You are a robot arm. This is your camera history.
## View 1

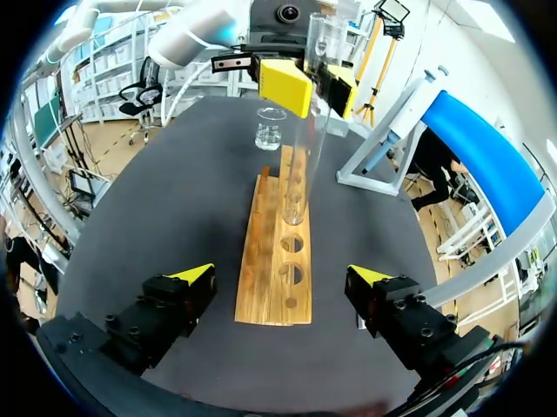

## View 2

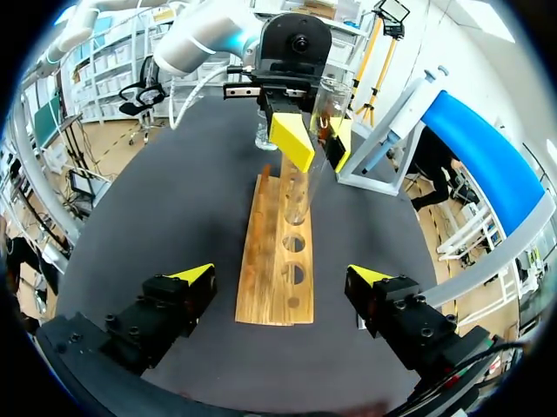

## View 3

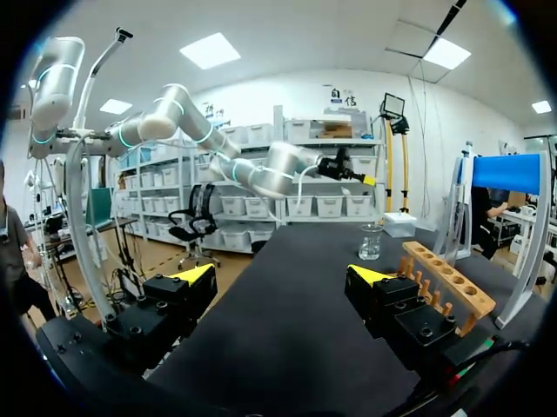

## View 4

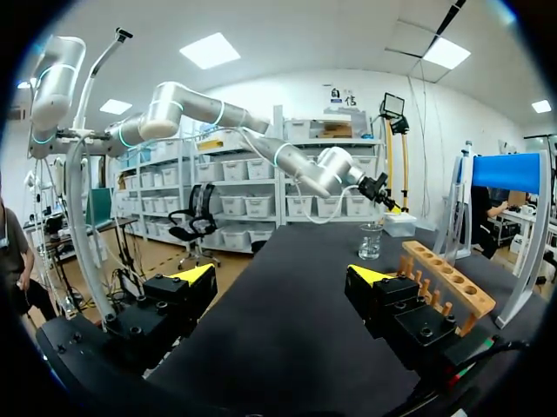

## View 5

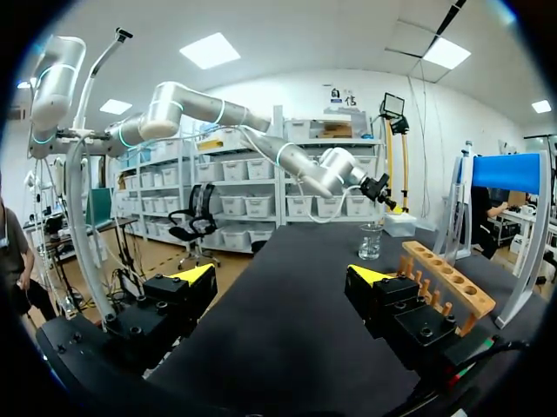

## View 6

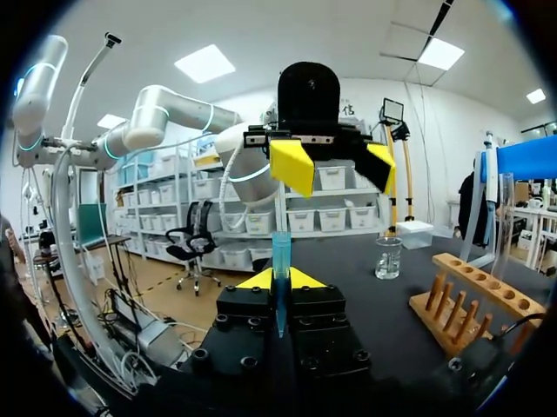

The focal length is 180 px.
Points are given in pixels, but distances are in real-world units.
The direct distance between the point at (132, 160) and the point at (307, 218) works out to 3165 mm.
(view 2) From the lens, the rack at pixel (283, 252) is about 160 mm away.
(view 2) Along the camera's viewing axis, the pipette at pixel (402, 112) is 198 mm out.
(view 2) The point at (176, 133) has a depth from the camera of 407 mm.
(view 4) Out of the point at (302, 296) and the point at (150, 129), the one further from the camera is the point at (150, 129).
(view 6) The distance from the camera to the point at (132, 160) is 2449 mm.
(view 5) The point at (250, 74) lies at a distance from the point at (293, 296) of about 3013 mm.
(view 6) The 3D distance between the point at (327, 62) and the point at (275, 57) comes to 668 mm.
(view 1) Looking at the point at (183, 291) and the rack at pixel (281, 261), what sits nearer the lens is the point at (183, 291).
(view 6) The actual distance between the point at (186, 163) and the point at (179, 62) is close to 1435 mm.
